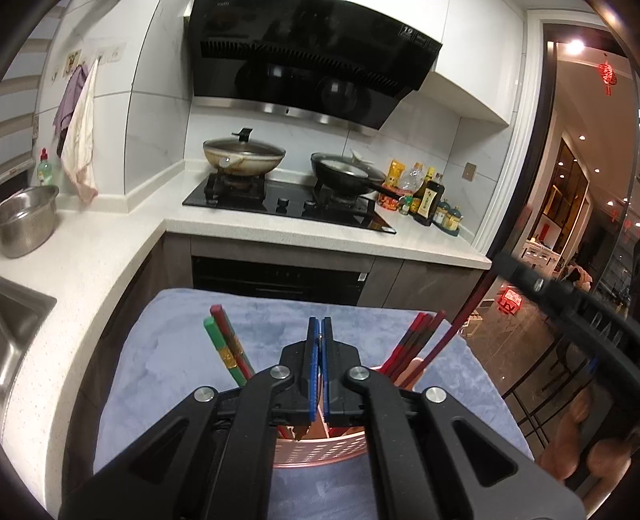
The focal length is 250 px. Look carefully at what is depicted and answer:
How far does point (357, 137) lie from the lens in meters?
1.130

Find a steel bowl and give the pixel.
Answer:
(24, 218)

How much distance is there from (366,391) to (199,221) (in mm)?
667

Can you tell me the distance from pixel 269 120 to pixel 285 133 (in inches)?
4.04

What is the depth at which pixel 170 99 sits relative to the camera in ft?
2.094

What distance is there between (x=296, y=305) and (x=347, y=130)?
0.963m

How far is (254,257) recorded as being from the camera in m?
0.721

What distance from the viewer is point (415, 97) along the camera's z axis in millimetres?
1049

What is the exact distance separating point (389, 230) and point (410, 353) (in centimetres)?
72.8

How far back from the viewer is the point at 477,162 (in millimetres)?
1046

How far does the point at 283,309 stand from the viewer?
49.6cm

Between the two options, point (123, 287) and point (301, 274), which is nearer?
point (123, 287)

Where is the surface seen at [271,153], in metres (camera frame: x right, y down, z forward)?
(-0.172, -0.377, 0.805)

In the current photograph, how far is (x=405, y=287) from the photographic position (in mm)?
927

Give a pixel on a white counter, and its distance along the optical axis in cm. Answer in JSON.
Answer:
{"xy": [279, 231], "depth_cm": 68.4}

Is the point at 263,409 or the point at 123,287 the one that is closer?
the point at 263,409

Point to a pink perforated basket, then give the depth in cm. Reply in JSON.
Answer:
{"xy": [320, 454], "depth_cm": 20.1}

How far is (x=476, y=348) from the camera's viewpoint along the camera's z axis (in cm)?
165.6

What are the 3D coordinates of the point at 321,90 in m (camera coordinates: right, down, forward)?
(0.004, -0.717, 0.867)
